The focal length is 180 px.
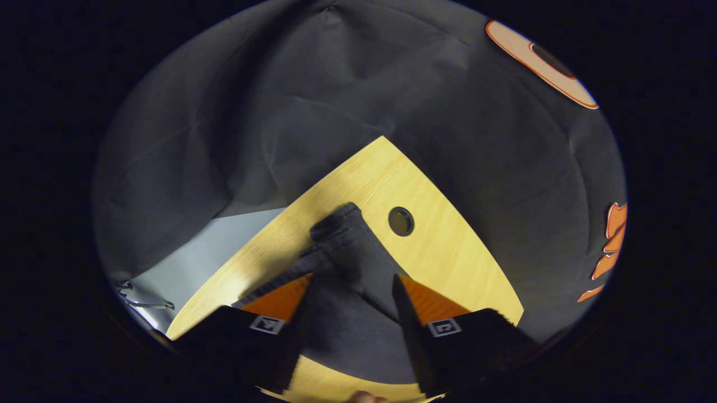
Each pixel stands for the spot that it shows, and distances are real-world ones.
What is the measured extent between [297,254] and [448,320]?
18.0 cm

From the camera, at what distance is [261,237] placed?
0.186m

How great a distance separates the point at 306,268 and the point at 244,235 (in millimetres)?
822

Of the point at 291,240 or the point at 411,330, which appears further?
the point at 291,240

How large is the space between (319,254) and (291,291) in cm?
9.9

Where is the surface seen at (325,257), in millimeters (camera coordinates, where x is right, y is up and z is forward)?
(-38, -68, 198)

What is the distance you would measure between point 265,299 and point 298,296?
21mm

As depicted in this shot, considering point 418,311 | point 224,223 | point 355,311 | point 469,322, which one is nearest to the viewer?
point 469,322

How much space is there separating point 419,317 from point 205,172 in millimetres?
623

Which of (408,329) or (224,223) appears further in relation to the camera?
(224,223)

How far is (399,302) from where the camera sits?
0.103 m

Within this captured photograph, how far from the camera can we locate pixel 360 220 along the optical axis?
0.758ft

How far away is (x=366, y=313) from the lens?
0.169 metres

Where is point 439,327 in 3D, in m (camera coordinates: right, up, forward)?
(0.034, -0.057, 0.052)

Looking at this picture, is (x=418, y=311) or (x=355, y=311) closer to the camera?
(x=418, y=311)

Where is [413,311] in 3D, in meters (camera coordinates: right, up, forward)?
(0.029, -0.062, 0.074)

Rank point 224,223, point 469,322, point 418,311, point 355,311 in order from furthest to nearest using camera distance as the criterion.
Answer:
point 224,223 > point 355,311 > point 418,311 > point 469,322

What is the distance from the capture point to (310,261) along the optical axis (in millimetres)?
190

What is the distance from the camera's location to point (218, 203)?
603 millimetres

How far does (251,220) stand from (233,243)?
6.86 inches

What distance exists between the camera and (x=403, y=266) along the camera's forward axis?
0.237 metres

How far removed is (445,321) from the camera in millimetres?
55

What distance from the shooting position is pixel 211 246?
0.689 m
